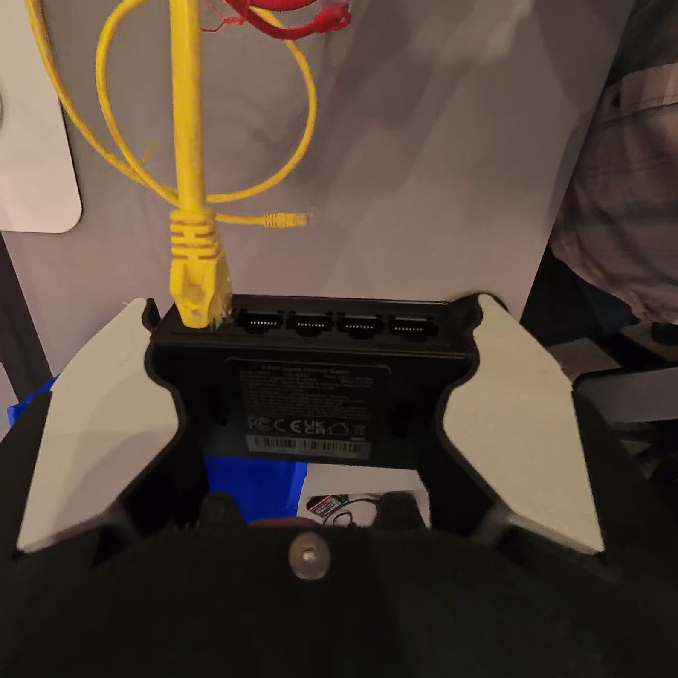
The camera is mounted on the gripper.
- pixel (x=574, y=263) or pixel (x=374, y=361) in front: pixel (x=374, y=361)
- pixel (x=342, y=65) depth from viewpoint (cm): 28.5
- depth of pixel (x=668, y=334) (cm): 145.1
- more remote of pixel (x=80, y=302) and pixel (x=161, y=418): pixel (x=80, y=302)
